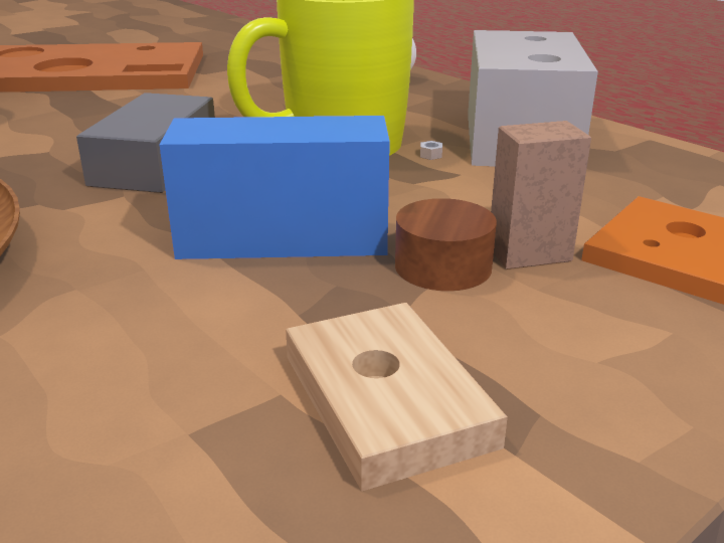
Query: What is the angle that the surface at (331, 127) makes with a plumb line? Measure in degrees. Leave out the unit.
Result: 90
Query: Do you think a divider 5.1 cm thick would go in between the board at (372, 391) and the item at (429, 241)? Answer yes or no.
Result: no
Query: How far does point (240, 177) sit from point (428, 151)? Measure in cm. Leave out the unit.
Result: 15.7
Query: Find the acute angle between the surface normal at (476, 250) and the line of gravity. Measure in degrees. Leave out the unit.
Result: 90
